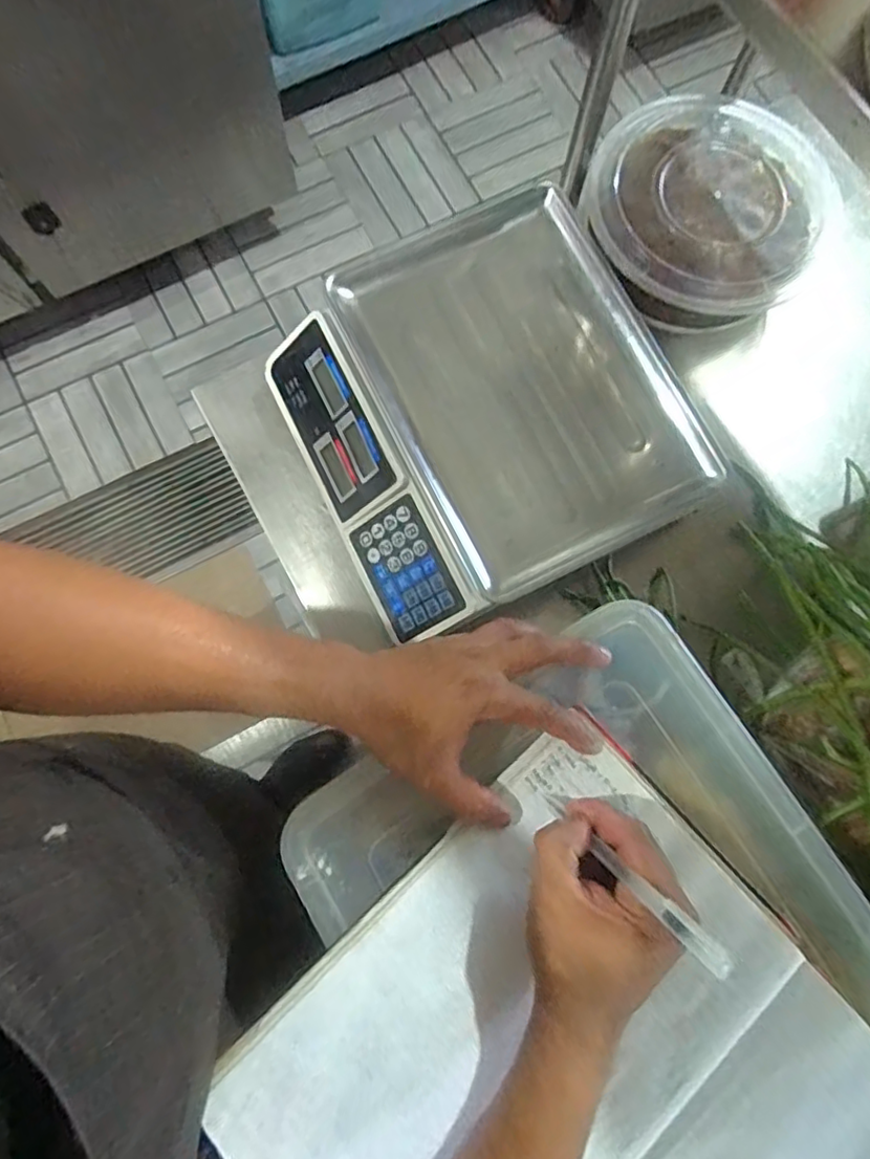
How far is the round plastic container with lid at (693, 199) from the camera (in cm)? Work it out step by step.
Edges: (577, 205), (842, 205)
Physical span parallel to the image plane ~ 27.1 cm
Span in the image = 842 - 577 = 265 px
Focal length ~ 630 px
Distance = focal length * physical span / span in the image = 630 * 27.1 / 265 = 64.4 cm
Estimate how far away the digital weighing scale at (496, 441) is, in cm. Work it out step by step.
Edges: (320, 497), (651, 333)
Physical span parallel to the image plane ~ 34.8 cm
Span in the image = sqrt((651 - 320)**2 + (497 - 333)**2) = 369 px
Distance = focal length * physical span / span in the image = 630 * 34.8 / 369 = 59.4 cm
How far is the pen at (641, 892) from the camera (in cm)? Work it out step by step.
Edges: (545, 797), (732, 969)
Physical span parallel to the image plane ~ 13.7 cm
Span in the image = sqrt((732 - 545)**2 + (969 - 797)**2) = 254 px
Distance = focal length * physical span / span in the image = 630 * 13.7 / 254 = 34.0 cm
